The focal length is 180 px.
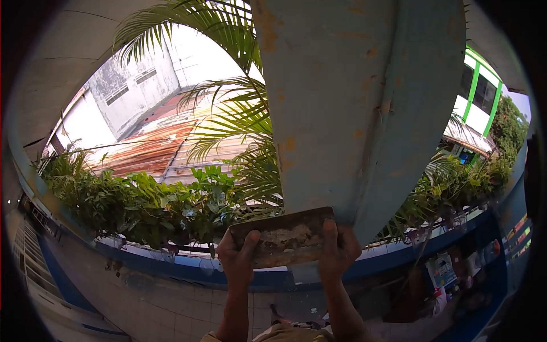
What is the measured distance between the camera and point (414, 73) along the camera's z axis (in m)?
0.109

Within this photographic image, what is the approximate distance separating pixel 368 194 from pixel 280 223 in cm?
16.0

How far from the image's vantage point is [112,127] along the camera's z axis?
4603 millimetres

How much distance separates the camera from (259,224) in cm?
31.3

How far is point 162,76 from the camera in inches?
243.23

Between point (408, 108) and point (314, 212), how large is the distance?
0.220 metres

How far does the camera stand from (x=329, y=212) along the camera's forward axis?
0.948 feet

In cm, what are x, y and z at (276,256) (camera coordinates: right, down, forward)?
(0.9, 15.2, 31.9)

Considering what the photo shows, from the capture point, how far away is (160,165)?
3506mm

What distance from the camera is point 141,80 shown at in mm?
5016

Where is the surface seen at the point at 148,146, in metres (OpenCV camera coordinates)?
(-3.743, -0.965, 4.352)

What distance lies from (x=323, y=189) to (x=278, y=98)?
6.05 inches

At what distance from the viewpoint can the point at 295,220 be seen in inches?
11.89

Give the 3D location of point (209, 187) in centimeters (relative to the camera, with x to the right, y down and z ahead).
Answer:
(-39.0, 5.8, 106.2)

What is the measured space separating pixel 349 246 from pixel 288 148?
203 mm

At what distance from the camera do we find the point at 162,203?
0.975 metres
